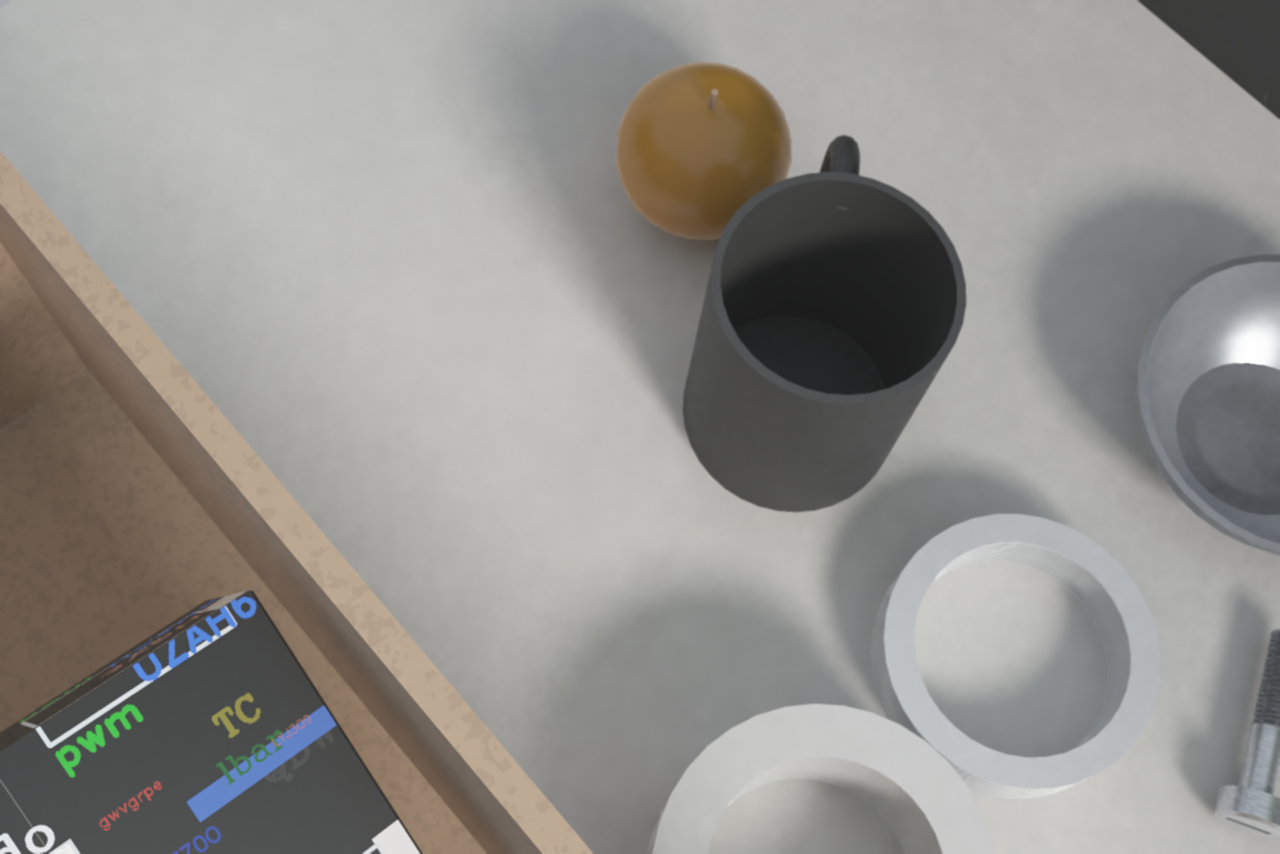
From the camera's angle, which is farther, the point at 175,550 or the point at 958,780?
the point at 175,550

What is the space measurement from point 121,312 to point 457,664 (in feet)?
0.761

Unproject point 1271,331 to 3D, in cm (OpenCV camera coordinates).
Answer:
(24.4, -3.7, 60.7)

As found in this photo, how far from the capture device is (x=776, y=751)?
1.652ft

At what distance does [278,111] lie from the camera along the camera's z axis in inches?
24.87

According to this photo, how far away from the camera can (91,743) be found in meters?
0.351

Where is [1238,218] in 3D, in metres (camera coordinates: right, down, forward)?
(0.243, -0.085, 0.639)

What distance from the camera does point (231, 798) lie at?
362 mm

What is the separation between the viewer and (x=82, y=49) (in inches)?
25.07

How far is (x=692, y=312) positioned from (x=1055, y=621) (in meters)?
0.178

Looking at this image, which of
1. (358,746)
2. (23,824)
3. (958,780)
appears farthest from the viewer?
(358,746)

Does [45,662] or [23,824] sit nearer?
[23,824]

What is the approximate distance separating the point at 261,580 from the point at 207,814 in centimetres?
20.6

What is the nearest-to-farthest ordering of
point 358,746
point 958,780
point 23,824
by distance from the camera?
1. point 23,824
2. point 958,780
3. point 358,746

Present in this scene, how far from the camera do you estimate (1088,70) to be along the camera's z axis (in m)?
0.661

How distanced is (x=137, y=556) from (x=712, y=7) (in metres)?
0.322

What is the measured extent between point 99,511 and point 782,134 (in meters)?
0.284

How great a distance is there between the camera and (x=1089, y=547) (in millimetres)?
560

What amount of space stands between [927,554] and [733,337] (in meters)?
0.123

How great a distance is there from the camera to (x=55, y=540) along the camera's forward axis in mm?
561

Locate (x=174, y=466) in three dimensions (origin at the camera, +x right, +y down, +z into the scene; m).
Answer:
(-0.157, 0.013, 0.530)

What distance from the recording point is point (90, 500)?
1.859ft
